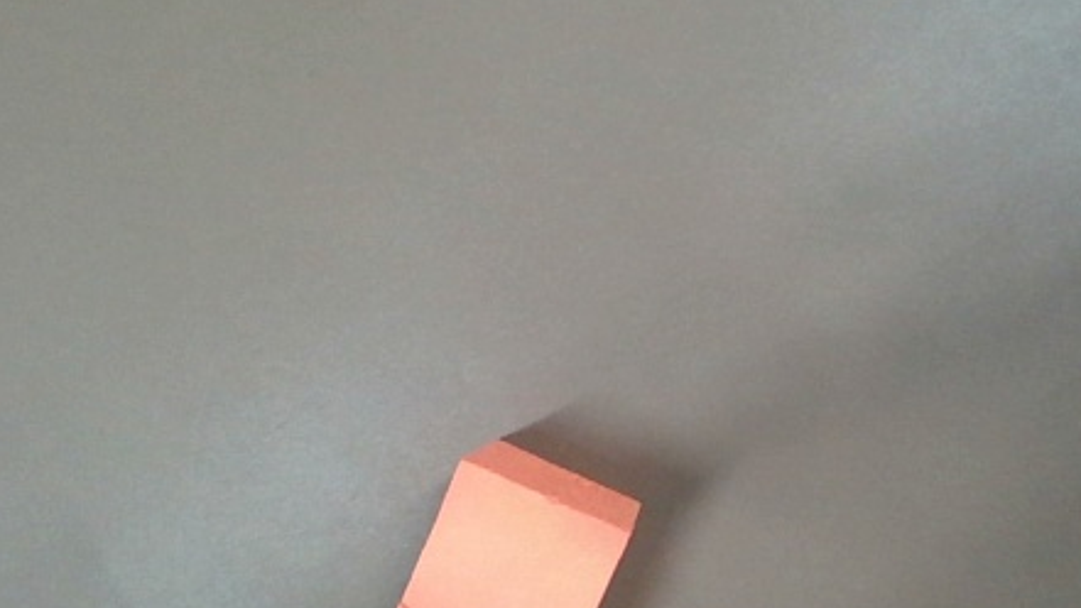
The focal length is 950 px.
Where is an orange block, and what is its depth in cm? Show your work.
Position in the image: (528, 540)
Edges: (432, 530), (596, 603)
Span in pixels = sqrt((596 - 432)**2 + (603 - 530)**2) = 180 px
True span ~ 5.7 cm
Distance = focal length * true span / span in pixels = 950 * 5.7 / 180 = 30.1 cm
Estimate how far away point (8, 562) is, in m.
0.38
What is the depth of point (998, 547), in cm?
35.0
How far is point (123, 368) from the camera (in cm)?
37.0
